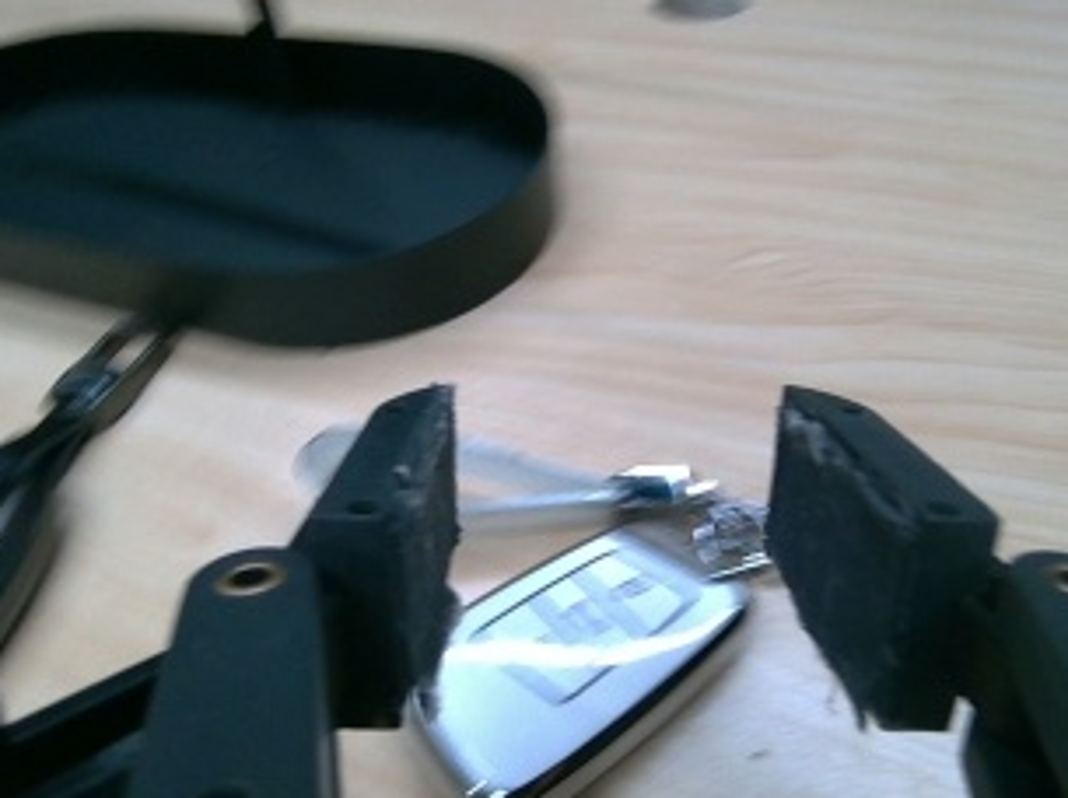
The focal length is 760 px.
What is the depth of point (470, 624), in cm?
14.8
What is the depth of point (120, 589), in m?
0.177
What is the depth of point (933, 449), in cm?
19.1
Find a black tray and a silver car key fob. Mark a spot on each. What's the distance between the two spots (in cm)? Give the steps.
Black tray: pixel (271, 190), depth ~ 29.8 cm
Silver car key fob: pixel (583, 652), depth ~ 14.1 cm
Difference across the image ~ 17.7 cm
Depth difference = 29.8 - 14.1 = 15.7 cm
Straight-line distance = sqrt(difference across the image**2 + depth difference**2) = sqrt(17.7**2 + 15.7**2) = 23.7 cm
